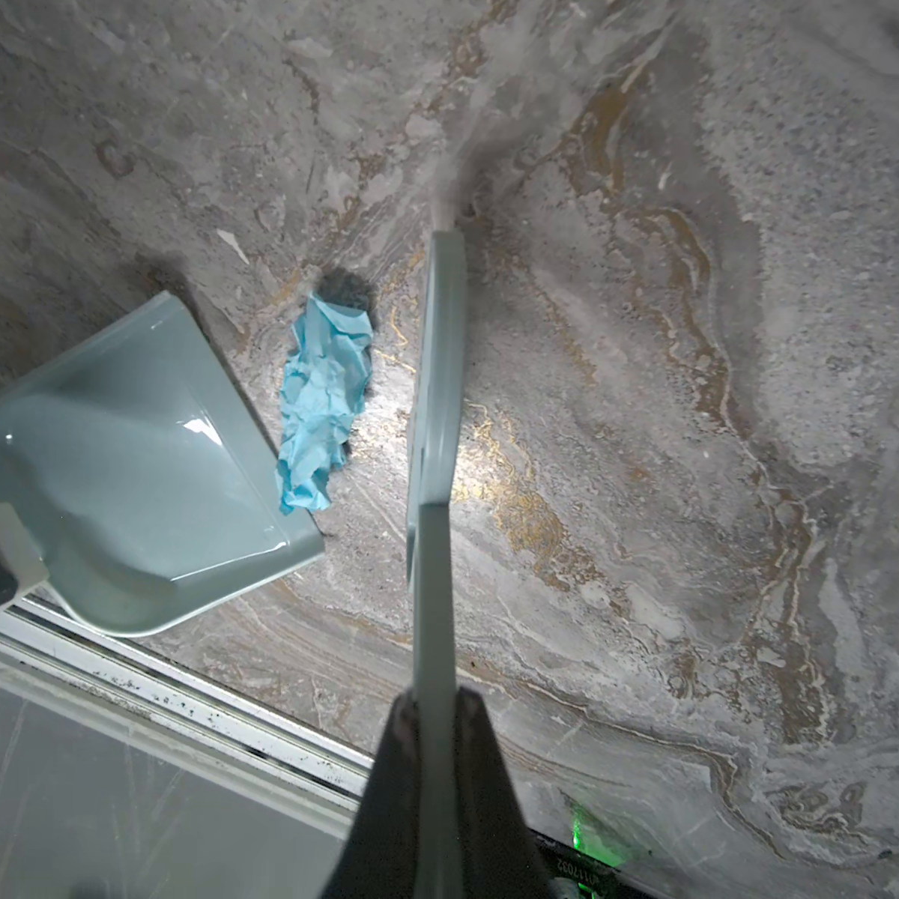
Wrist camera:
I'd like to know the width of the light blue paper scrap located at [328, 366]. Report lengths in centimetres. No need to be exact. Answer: 3 centimetres.
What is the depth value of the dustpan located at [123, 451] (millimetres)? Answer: 239 millimetres.
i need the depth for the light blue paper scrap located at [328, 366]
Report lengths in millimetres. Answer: 203 millimetres.
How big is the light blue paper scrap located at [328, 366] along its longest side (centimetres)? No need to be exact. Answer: 8 centimetres.
